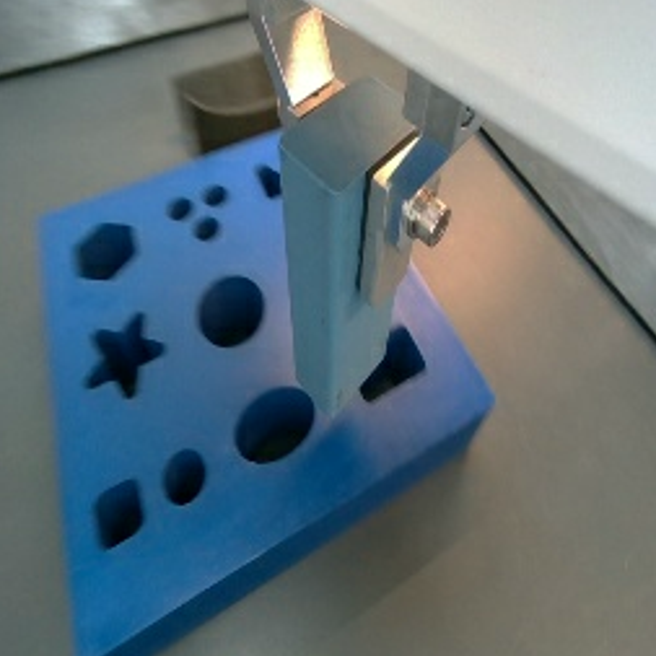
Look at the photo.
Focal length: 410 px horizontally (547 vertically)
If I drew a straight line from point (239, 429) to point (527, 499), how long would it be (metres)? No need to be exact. About 0.18 metres, straight-line.
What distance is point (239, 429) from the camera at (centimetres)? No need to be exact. Looks like 23 centimetres.
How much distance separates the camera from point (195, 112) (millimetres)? 318 millimetres, roughly.
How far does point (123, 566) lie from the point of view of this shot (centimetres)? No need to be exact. Roughly 19 centimetres.
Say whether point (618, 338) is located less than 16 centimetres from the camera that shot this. nope
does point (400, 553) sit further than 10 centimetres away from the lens yep
